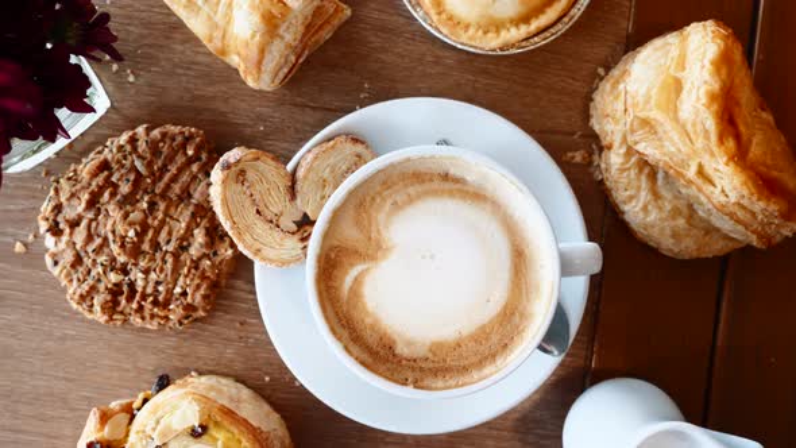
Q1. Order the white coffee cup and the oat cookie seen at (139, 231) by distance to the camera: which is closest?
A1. Closer: the white coffee cup

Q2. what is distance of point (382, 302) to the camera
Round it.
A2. 54 cm or so.

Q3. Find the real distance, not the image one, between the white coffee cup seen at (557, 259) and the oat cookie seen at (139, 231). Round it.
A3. I'd say 20 cm.

